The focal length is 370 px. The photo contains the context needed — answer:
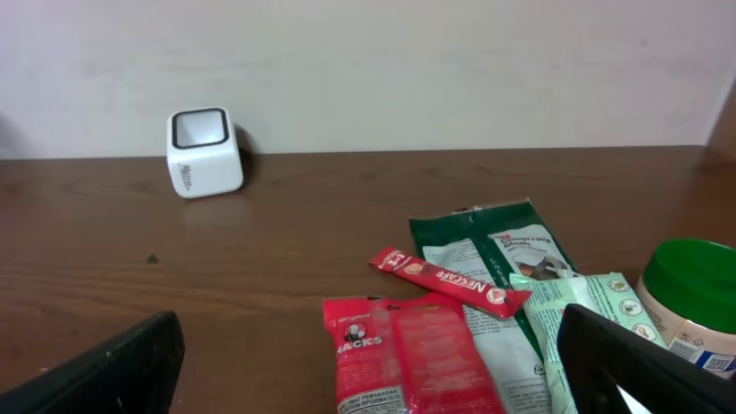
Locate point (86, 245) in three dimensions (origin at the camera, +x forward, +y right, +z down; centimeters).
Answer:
(41.6, -31.2, 4.5)

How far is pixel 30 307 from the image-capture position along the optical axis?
33.7 centimetres

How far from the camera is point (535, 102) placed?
57.4cm

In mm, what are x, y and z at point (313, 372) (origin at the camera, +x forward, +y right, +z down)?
(275, -38, 123)

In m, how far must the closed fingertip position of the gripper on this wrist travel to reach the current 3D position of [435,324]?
0.19

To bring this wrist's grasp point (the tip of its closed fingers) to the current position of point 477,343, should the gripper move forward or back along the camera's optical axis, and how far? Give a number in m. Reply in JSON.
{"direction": "forward", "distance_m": 0.187}

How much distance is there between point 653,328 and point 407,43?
444 millimetres

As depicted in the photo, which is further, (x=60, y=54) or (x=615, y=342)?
(x=60, y=54)

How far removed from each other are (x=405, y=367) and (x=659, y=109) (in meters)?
0.61

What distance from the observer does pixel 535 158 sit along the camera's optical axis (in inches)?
22.93

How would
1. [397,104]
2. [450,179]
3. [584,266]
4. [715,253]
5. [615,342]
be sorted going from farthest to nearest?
1. [397,104]
2. [450,179]
3. [584,266]
4. [715,253]
5. [615,342]

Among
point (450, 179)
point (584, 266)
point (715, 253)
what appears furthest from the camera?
point (450, 179)

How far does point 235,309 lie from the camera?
1.080 feet

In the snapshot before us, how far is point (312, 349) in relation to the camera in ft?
0.96

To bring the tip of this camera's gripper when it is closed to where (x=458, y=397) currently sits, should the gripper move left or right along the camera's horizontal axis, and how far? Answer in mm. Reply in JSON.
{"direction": "right", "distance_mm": 56}

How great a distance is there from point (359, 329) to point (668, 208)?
0.42 meters

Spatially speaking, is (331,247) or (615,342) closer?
(615,342)

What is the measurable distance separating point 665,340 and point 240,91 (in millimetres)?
569

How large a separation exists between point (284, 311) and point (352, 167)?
290 millimetres

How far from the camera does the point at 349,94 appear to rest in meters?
0.57

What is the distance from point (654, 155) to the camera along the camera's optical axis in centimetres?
57.9

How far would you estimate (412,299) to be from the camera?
33.2 centimetres

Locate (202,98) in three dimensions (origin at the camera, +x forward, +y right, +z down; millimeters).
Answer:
(573, -249, -165)

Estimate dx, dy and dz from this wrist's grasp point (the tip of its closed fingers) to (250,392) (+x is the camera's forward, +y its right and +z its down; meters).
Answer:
(0.167, -0.081, 0.097)

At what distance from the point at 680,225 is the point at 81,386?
54.1 centimetres

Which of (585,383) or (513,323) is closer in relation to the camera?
(585,383)

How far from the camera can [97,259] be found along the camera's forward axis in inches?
15.55
